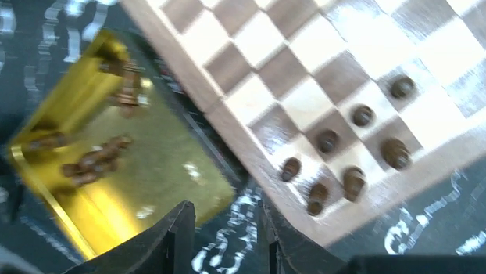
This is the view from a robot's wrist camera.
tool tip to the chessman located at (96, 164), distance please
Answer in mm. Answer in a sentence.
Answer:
The Euclidean distance from the gripper fingertips to the chessman located at (96, 164) is 226 mm.
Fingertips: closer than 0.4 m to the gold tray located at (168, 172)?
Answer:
Yes.
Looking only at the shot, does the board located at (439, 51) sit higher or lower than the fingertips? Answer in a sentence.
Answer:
The board located at (439, 51) is higher in the shot.
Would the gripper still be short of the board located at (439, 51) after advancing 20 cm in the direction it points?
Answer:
No.
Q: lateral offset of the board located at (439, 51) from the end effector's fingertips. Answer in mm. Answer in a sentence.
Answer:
In the left-right direction, the board located at (439, 51) is displaced from the claw by 137 mm right.
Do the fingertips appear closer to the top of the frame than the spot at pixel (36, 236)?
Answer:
Yes.
